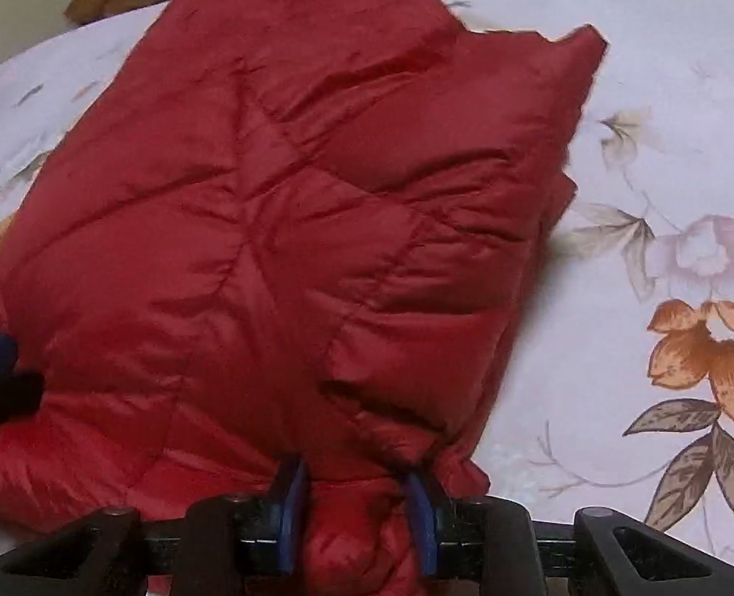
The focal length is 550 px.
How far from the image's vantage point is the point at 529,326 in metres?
0.202

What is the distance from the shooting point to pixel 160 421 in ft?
0.522

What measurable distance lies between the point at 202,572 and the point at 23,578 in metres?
0.027

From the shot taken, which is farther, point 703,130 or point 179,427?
point 703,130

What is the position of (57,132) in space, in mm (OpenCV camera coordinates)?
(-286, -160, 440)

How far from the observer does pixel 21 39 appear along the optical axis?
132.8 centimetres

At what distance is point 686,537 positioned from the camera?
13.8 centimetres

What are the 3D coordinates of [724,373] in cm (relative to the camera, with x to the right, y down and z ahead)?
(13.0, 2.5, 16.8)

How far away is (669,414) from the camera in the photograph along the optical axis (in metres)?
0.166

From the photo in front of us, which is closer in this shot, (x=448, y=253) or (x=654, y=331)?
(x=448, y=253)

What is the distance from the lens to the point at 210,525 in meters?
0.085

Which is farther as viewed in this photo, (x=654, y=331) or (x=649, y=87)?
(x=649, y=87)

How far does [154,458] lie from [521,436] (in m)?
0.120

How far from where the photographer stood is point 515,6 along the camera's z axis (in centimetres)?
40.8

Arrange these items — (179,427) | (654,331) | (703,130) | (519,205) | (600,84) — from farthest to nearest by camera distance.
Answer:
(600,84), (703,130), (654,331), (179,427), (519,205)

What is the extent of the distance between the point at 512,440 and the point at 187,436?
4.14 inches

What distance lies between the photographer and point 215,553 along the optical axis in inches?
2.98

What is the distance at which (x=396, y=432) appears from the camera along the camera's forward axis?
0.411ft

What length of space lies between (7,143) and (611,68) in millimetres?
552

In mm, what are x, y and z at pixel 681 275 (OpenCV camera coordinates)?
(128, -11, 199)

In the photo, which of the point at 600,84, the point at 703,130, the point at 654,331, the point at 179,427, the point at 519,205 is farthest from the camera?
the point at 600,84

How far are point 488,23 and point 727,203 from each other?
25.1cm

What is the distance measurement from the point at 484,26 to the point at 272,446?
14.36 inches
